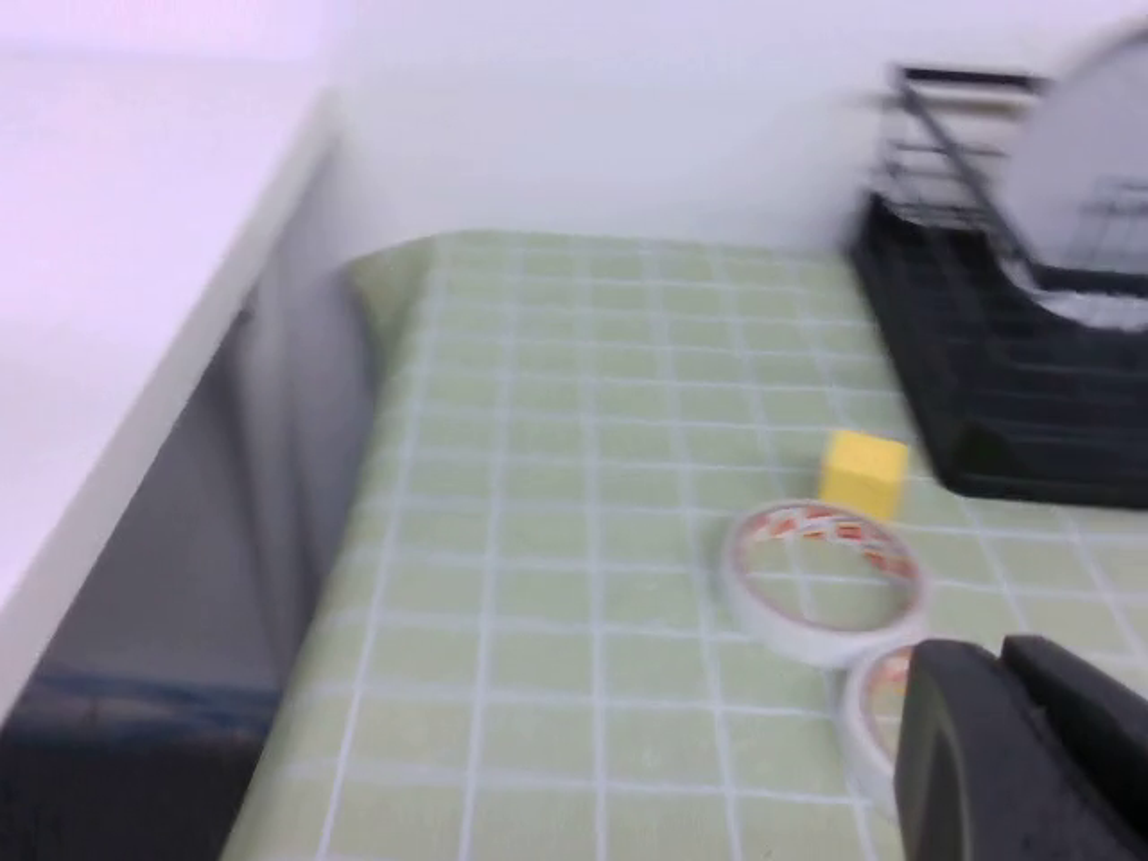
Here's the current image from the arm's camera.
The tape roll at (x=808, y=641) measures 9.3 cm across.
The depth of the tape roll at (x=808, y=641) is 46.3 cm.
